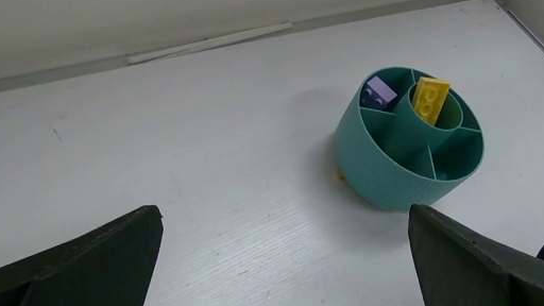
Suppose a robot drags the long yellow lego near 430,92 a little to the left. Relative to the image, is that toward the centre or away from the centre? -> Toward the centre
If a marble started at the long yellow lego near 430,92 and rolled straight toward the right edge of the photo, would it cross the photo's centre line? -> No
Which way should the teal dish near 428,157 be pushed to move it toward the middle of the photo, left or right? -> Left
